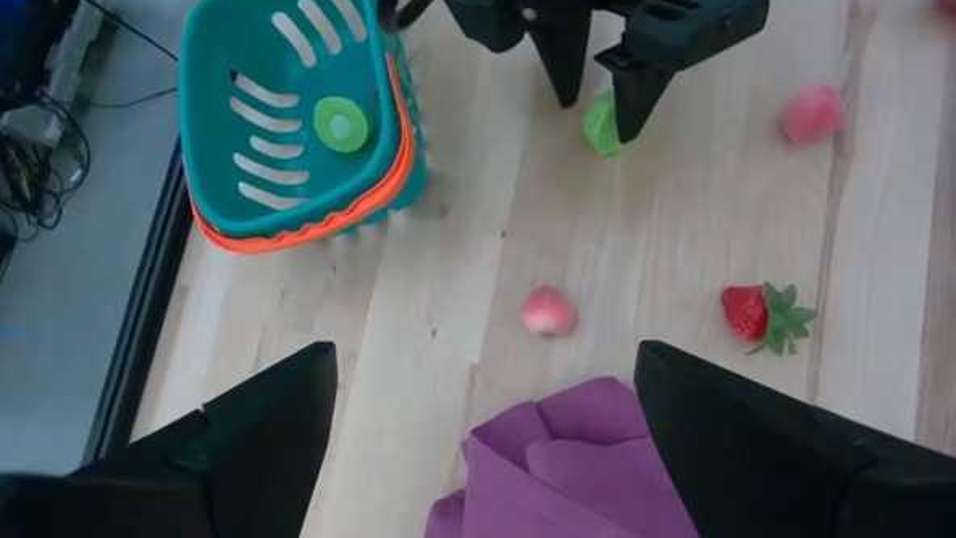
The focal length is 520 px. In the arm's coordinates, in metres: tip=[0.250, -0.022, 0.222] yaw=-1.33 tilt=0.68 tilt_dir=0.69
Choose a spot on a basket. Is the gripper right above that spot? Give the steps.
Basket: at (301, 130)
Where the gripper would land: (585, 398)
Offset right in the picture ≈ -0.224 m
Offset up in the picture ≈ 0.229 m
Picture right, in the arm's axes = (cos(yaw), sin(yaw)) = (cos(-1.33), sin(-1.33)) = (0.238, -0.971)
Picture up, in the arm's axes = (-sin(yaw), cos(yaw)) = (0.971, 0.238)
Move = offset right × picture right + offset up × picture up = -0.224 × (0.238, -0.971) + 0.229 × (0.971, 0.238) = (0.169, 0.272) m
Goal = tip + move = (0.250, -0.022) + (0.169, 0.272) = (0.419, 0.250) m
Distance to move = √(0.169² + 0.272²) = 0.320 m
Lined up (within 0.02 m)? 0.320 ≥ 0.02, so no
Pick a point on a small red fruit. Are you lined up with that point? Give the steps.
Small red fruit: at (746, 311)
Where the gripper would land: (585, 398)
Offset right in the picture ≈ 0.089 m
Offset up in the picture ≈ 0.044 m
Picture right, in the arm's axes = (cos(yaw), sin(yaw)) = (cos(-1.33), sin(-1.33)) = (0.238, -0.971)
Picture up, in the arm's axes = (-sin(yaw), cos(yaw)) = (0.971, 0.238)
Move = offset right × picture right + offset up × picture up = 0.089 × (0.238, -0.971) + 0.044 × (0.971, 0.238) = (0.064, -0.076) m
Goal = tip + move = (0.250, -0.022) + (0.064, -0.076) = (0.314, -0.098) m
Distance to move = √(0.064² + (-0.076)²) = 0.099 m
Lined up (within 0.02 m)? 0.099 ≥ 0.02, so no
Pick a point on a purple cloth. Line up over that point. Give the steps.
Purple cloth: at (566, 500)
Where the gripper would land: (585, 398)
Offset right in the picture ≈ -0.008 m
Offset up in the picture ≈ -0.050 m
Picture right, in the arm's axes = (cos(yaw), sin(yaw)) = (cos(-1.33), sin(-1.33)) = (0.238, -0.971)
Picture up, in the arm's axes = (-sin(yaw), cos(yaw)) = (0.971, 0.238)
Move = offset right × picture right + offset up × picture up = -0.008 × (0.238, -0.971) + (-0.050) × (0.971, 0.238) = (-0.050, -0.004) m
Goal = tip + move = (0.250, -0.022) + (-0.050, -0.004) = (0.200, -0.026) m
Distance to move = √((-0.050)² + (-0.004)²) = 0.050 m
Lined up before moving (within 0.02 m)? 0.050 ≥ 0.02, so no
